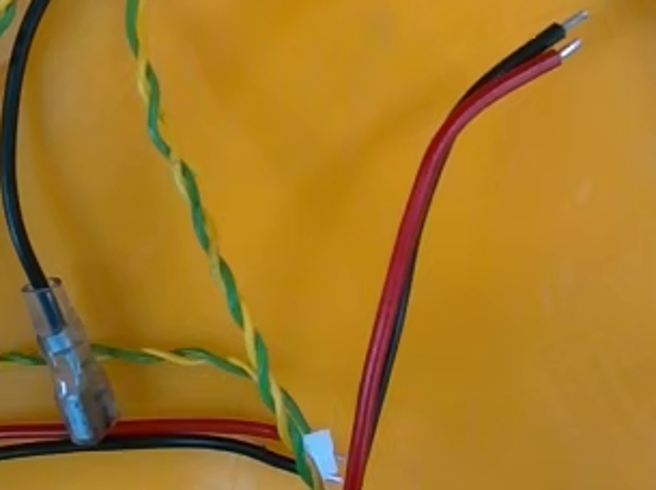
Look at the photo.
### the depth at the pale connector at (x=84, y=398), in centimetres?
10.9 centimetres.

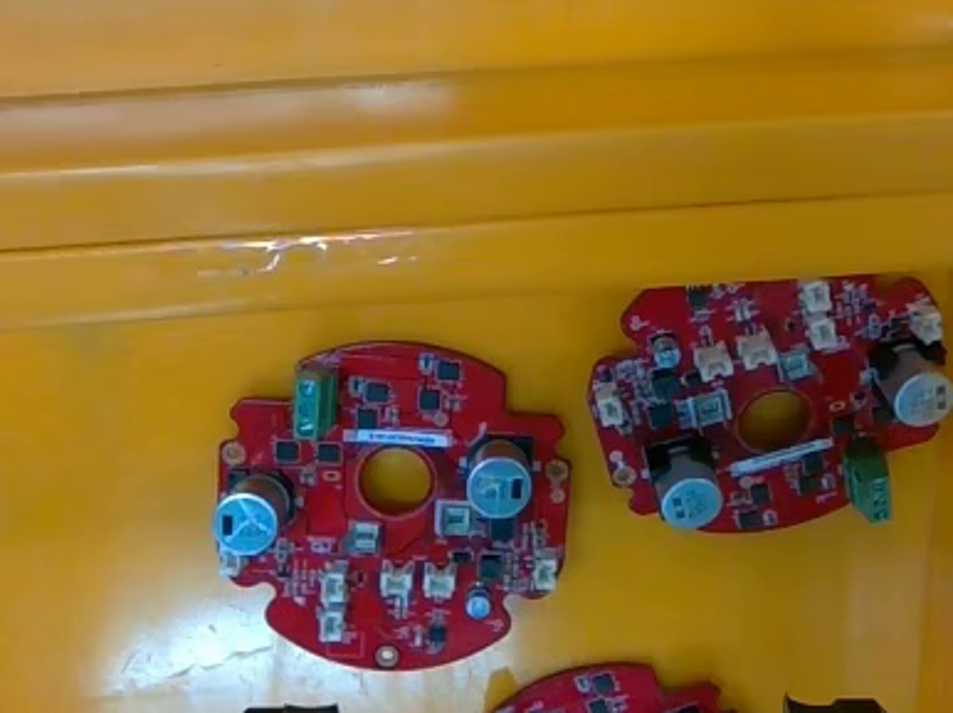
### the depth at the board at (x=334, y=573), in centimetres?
25.6 centimetres.

